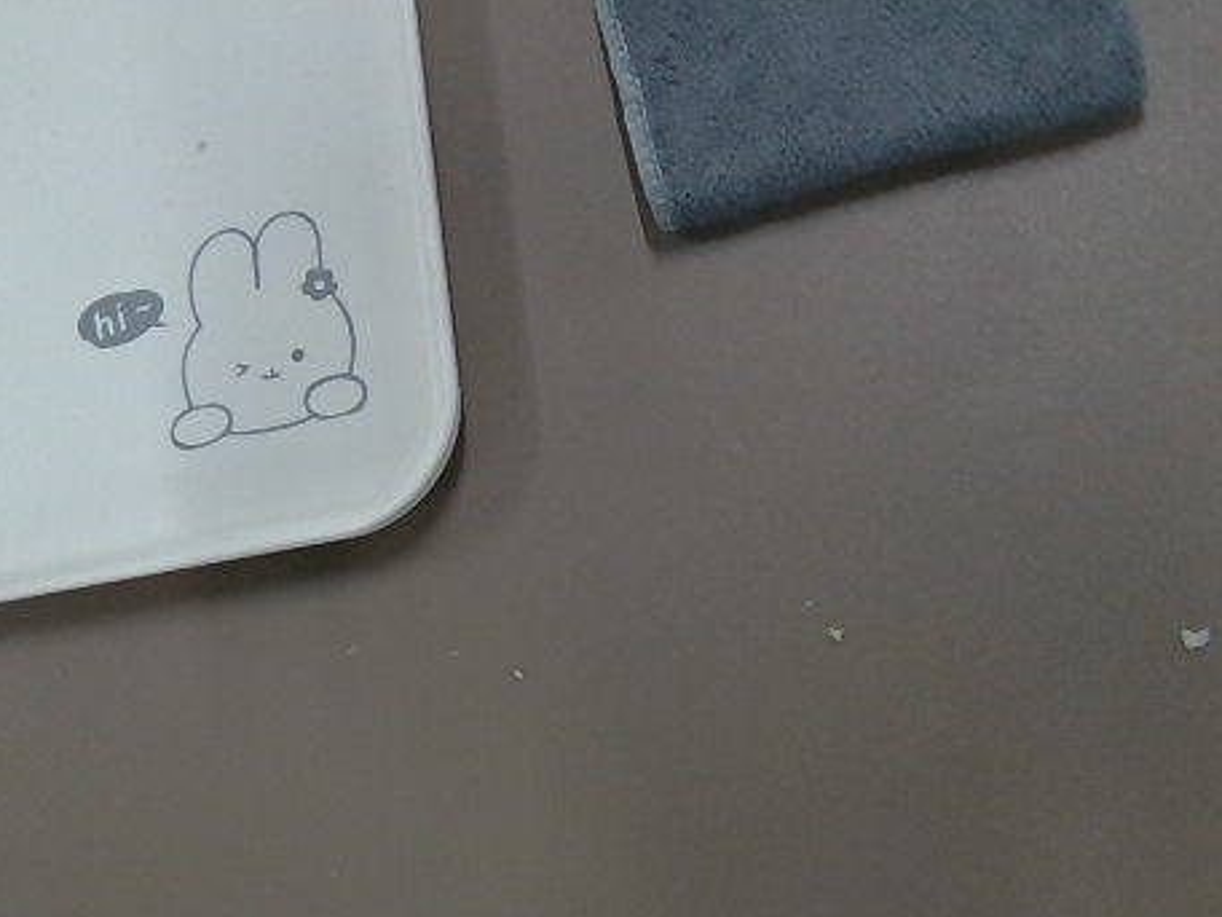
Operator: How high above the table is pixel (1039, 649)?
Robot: About 0.0 centimeters.
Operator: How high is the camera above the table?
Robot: About 29.9 centimeters.
